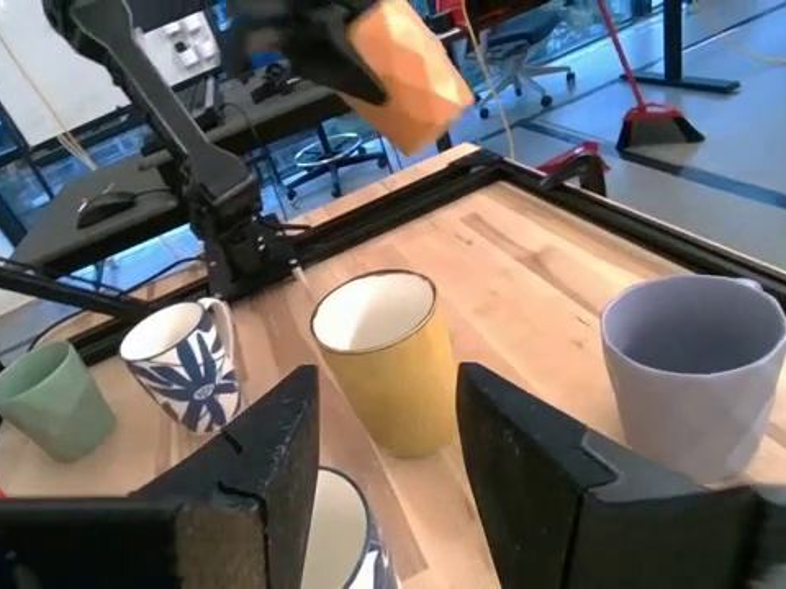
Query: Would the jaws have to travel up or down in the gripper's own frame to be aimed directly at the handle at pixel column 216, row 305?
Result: down
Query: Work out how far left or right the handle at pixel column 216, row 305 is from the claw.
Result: left 13.4 cm
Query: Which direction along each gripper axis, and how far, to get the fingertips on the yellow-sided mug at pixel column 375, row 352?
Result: right 1.1 cm / down 9.6 cm / forward 20.6 cm
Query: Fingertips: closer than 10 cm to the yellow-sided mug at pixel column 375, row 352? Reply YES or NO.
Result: NO
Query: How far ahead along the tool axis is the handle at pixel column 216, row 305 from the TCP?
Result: approx. 39.3 cm
